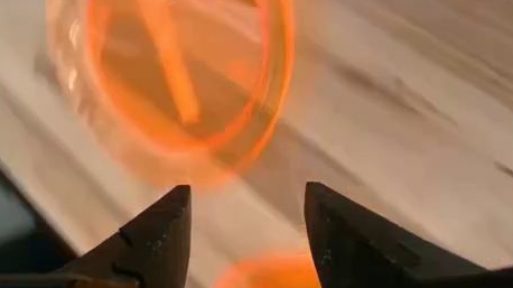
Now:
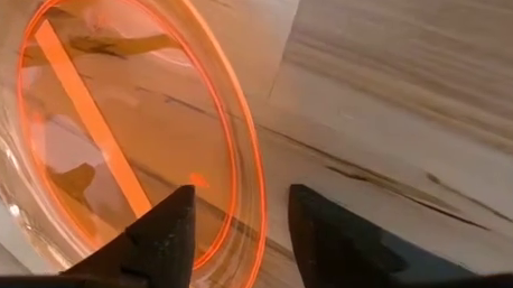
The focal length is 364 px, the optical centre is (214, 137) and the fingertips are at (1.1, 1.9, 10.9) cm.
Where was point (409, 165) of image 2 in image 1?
[386, 70]
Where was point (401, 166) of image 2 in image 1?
[381, 70]
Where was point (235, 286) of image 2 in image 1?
[244, 153]
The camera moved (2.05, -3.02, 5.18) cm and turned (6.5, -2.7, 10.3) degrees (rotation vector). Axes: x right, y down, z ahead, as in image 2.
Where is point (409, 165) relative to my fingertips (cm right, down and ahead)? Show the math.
In image 1: (386, 70)
Lens distortion: small
Corrected for the turn = (386, 70) rotated by (-6.5, 2.7, -10.3) degrees = (393, 80)
Disparity in y = 80 − 165 = -85 px
Pixels from centre = 80 − 137 = -57 px
Depth = (focal length × move down − pixels from centre × move ahead) / disparity = (364 × (-3.02) − (-57) × 5.18) / (-85) = (-1099.28 − (-295.26)) / (-85) = -804.02 / (-85) = 9.5 cm
Right of the camera = (x − centre x) × depth / focal length = (409 − 214) × 9.5 / 364 = 5.1 cm
Down from the camera = (y − centre y) × depth / focal length = (165 − 137) × 9.5 / 364 = 0.7 cm
Offset = (right, down, depth) − fingertips = (5.1, 0.7, 9.5) − (1.1, 1.9, 10.9) = (4.0, -1.2, -1.4) cm
Is that point where the fingertips would close? maybe
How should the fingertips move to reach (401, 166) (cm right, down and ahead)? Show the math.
In image 1: (381, 70)
Lens distortion: small
Corrected for the turn = (381, 70) rotated by (-6.5, 2.7, -10.3) degrees = (388, 81)
Disparity in y = 81 − 166 = -85 px
Pixels from centre = 81 − 137 = -56 px
Depth = (focal length × move down − pixels from centre × move ahead) / disparity = (364 × (-3.02) − (-56) × 5.18) / (-85) = (-1099.28 − (-290.08)) / (-85) = -809.2 / (-85) = 9.5 cm
Right of the camera = (x − centre x) × depth / focal length = (401 − 214) × 9.5 / 364 = 4.9 cm
Down from the camera = (y − centre y) × depth / focal length = (166 − 137) × 9.5 / 364 = 0.8 cm
Offset = (right, down, depth) − fingertips = (4.9, 0.8, 9.5) − (1.1, 1.9, 10.9) = (3.8, -1.1, -1.4) cm
Is that point where the fingertips would close? maybe
